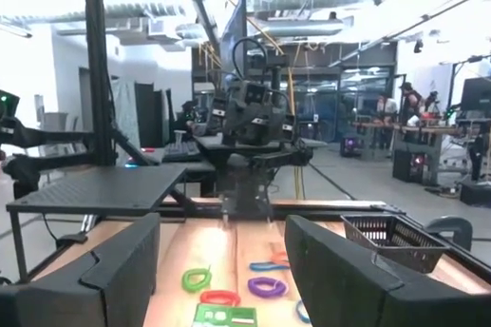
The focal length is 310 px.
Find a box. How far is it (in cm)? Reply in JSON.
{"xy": [224, 323], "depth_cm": 35.0}
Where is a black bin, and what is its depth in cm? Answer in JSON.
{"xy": [383, 233], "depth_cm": 62.5}
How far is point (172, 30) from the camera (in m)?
4.847
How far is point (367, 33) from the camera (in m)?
4.820
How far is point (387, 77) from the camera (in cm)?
486.1
